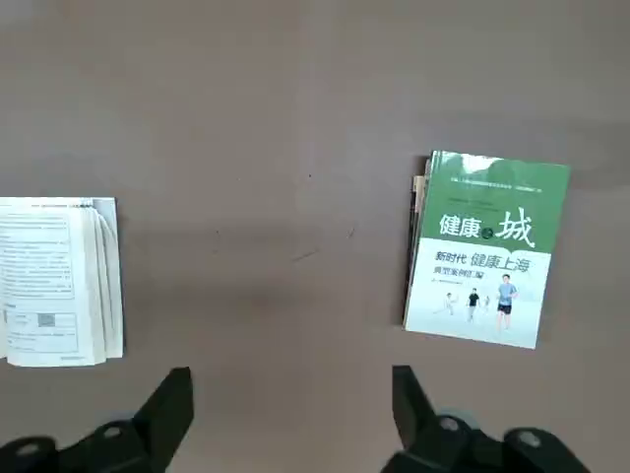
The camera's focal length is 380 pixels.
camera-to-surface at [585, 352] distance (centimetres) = 54.4
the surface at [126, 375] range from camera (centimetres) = 57.9
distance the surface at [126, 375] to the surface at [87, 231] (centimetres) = 23.0
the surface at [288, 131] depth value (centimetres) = 52.6
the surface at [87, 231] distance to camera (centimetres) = 52.1
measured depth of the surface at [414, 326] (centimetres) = 51.3
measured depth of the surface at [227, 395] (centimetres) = 57.6
